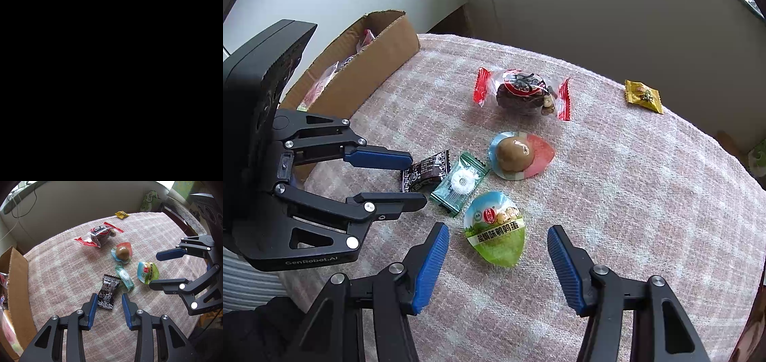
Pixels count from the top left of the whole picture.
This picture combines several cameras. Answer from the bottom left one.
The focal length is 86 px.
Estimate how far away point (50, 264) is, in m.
0.138
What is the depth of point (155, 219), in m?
0.244
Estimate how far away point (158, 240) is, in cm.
19.5
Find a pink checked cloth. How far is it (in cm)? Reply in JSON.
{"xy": [60, 267], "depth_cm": 13.8}
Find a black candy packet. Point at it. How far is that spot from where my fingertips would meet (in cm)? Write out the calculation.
Where the fingertips would meet: pixel (109, 295), depth ≈ 13.1 cm
Black candy packet: pixel (108, 292), depth ≈ 12.4 cm
Ahead = object depth − fingertip depth = 12.4 − 13.1 = -0.7 cm
Right of the fingertips ≈ -0.2 cm
Down from the fingertips ≈ -0.7 cm
Distance = √(ahead² + right² + down²) = √((-0.7)² + (-0.2)² + (-0.7)²) = 1.0 cm
